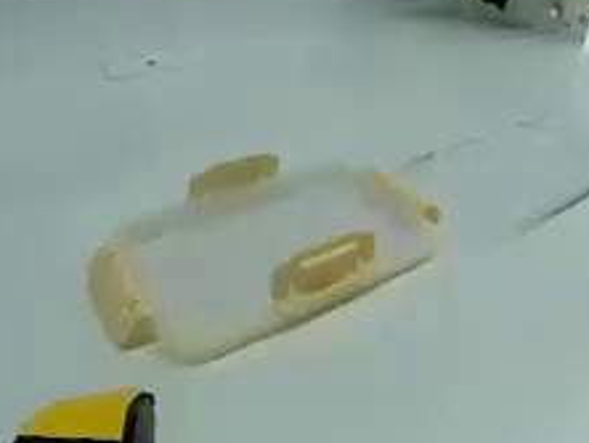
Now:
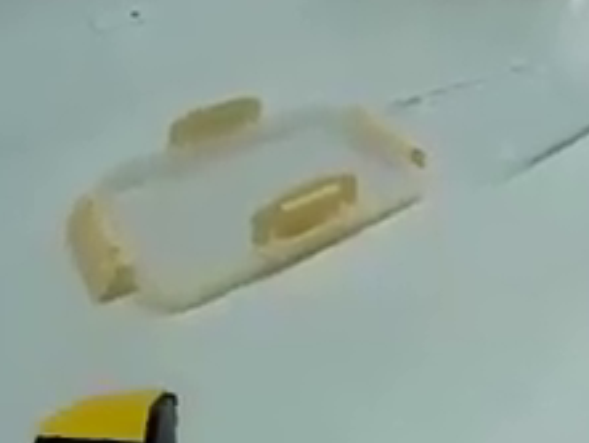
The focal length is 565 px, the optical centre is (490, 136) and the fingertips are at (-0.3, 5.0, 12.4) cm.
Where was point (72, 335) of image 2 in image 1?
[89, 376]
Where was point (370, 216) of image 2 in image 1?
[386, 272]
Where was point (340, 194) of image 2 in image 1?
[358, 252]
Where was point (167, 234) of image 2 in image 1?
[188, 287]
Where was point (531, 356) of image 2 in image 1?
[545, 409]
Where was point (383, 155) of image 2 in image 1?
[398, 212]
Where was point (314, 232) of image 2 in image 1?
[333, 288]
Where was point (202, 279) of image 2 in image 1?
[223, 332]
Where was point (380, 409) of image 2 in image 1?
out of view
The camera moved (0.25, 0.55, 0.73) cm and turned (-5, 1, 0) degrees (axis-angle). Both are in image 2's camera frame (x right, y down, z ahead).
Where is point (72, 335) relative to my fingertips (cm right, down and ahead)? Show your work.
In image 1: (89, 376)
Lens distortion: too large to triangulate
Estimated depth ≈ 18.1 cm
Right of the camera ≈ -17.9 cm
Down from the camera ≈ 8.5 cm
Offset = (right, down, depth) - fingertips = (-17.9, 8.5, 18.1) - (-0.3, 5.0, 12.4) = (-17.6, 3.5, 5.7) cm
Would the fingertips close on that exact spot? no
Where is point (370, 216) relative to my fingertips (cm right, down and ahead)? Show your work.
In image 1: (386, 272)
Lens distortion: small
With the camera's turn undone = (386, 272) rotated by (5, -1, 0) degrees = (378, 221)
Disparity in x = 378 - 370 = 8 px, too small to triangulate
Estimated depth ≈ 29.5 cm
Right of the camera ≈ -6.4 cm
Down from the camera ≈ 4.3 cm
Offset = (right, down, depth) - fingertips = (-6.4, 4.3, 29.5) - (-0.3, 5.0, 12.4) = (-6.1, -0.7, 17.1) cm
Would the fingertips close on that exact spot? no
